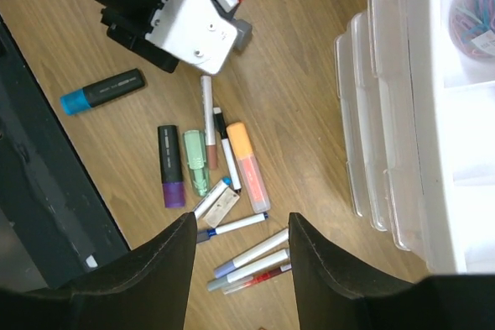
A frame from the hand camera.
Input: Along the approach direction, how far is the green highlighter past the fingertips? Reply in plain English.
Output: Roughly 226 mm ahead of the tips.
Input: How far does the green highlighter sit to either side of the jaws? Reply in plain English.
Output: Should be 69 mm left.
